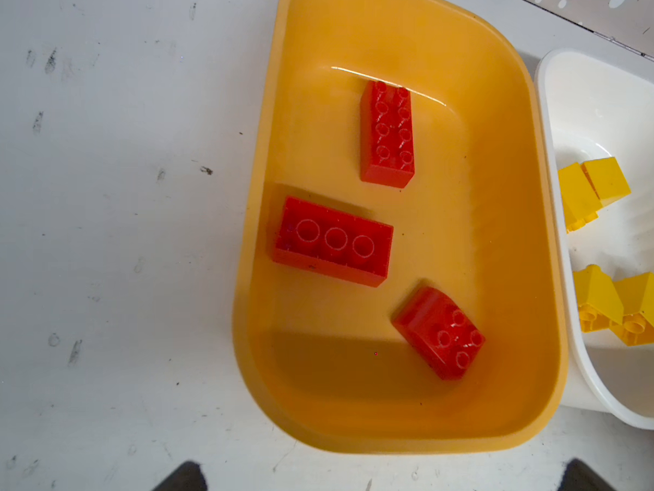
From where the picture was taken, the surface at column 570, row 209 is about 24.5cm away.
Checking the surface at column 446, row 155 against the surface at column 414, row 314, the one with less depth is the surface at column 414, row 314.
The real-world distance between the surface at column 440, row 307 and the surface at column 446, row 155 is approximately 11.9cm.
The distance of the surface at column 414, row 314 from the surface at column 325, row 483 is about 9.8cm.
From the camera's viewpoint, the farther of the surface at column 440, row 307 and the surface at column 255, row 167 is the surface at column 440, row 307.
